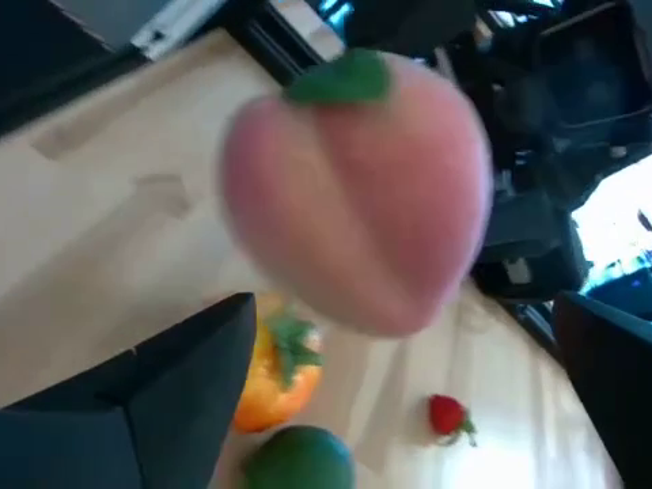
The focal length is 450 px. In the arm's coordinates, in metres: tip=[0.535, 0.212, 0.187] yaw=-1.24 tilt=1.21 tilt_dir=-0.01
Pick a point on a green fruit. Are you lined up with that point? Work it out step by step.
Green fruit: at (302, 461)
Spot straight below the gripper: (135, 470)
Offset right in the image ≈ 0.069 m
Offset up in the image ≈ 0.009 m
Image right, in the arm's axes = (cos(yaw), sin(yaw)) = (cos(-1.24), sin(-1.24)) = (0.325, -0.946)
Image up, in the arm's axes = (-sin(yaw), cos(yaw)) = (0.946, 0.325)
Move = offset right × image right + offset up × image up = 0.069 × (0.325, -0.946) + 0.009 × (0.946, 0.325) = (0.031, -0.062) m
Target = tip + move = (0.535, 0.212) + (0.031, -0.062) = (0.566, 0.150) m
Distance to move = √(0.031² + (-0.062)²) = 0.069 m
Lined up (within 0.02 m)? 0.069 ≥ 0.02, so no
